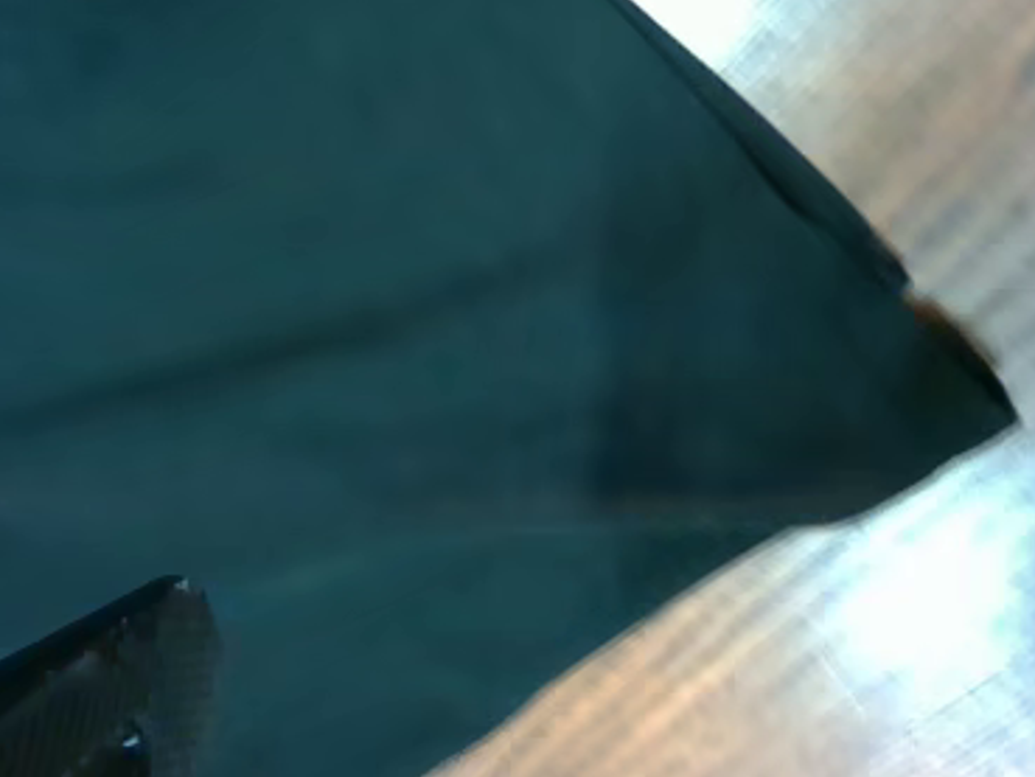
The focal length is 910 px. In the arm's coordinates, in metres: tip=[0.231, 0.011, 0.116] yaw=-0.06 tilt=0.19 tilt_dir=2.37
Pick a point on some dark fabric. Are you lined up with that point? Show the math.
Dark fabric: pixel (318, 290)
Spot straight below the gripper: (719, 286)
Error right in the picture ≈ -0.103 m
Error up in the picture ≈ -0.007 m
Picture right, in the arm's axes = (cos(yaw), sin(yaw)) = (cos(-0.06), sin(-0.06)) = (0.998, -0.060)
Picture up, in the arm's axes = (-sin(yaw), cos(yaw)) = (0.060, 0.998)
Move = error right * picture right + error up * picture up = -0.103 * (0.998, -0.060) + (-0.007) * (0.060, 0.998) = (-0.103, -0.001) m
Target = tip + move = (0.231, 0.011) + (-0.103, -0.001) = (0.128, 0.010) m
Length of the move = sqrt((-0.103)^2 + (-0.001)^2) = 0.103 m
Lined up (within 0.02 m)? 0.103 >= 0.02, so no
